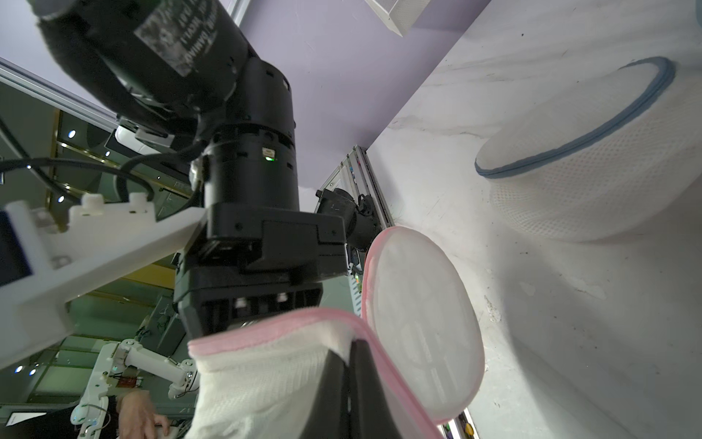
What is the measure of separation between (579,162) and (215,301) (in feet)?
0.917

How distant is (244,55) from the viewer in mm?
138

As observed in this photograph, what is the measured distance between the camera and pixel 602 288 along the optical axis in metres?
0.233

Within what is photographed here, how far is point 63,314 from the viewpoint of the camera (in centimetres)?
8.9

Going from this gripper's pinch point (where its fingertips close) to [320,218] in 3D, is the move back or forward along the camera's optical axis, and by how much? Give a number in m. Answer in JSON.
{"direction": "forward", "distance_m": 0.026}

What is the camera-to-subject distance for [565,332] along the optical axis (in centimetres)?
24.1

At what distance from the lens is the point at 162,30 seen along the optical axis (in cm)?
9.6

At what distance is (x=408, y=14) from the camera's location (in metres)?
0.423

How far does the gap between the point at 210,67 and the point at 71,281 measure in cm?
9.9

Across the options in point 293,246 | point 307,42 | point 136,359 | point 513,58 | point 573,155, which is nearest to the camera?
point 293,246

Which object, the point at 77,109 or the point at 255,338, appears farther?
the point at 77,109

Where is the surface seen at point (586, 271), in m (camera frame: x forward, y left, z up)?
(0.245, -0.239, -0.054)

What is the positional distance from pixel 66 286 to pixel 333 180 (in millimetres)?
694

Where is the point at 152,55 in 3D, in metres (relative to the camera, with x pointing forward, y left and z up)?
(0.099, 0.079, 0.060)

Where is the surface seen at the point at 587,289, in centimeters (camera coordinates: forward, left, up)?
(24.0, -23.5, -6.9)

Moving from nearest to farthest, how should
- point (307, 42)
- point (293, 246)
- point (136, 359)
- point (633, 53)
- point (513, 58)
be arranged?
1. point (293, 246)
2. point (633, 53)
3. point (513, 58)
4. point (307, 42)
5. point (136, 359)

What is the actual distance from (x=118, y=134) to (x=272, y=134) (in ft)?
1.017

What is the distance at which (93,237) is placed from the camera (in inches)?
3.98

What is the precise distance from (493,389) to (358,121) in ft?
1.994

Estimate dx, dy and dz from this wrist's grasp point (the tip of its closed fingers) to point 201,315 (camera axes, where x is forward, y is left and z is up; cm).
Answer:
(0.9, 6.2, 1.1)

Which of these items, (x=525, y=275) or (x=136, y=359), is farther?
(x=136, y=359)

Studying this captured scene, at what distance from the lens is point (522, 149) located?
0.243m

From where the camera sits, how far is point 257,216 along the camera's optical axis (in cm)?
10.2

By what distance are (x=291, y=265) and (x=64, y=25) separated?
11.5 centimetres

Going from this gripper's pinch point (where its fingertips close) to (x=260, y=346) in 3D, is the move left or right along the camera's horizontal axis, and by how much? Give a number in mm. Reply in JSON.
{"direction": "left", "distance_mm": 31}

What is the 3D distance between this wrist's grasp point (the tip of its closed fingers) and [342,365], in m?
0.017
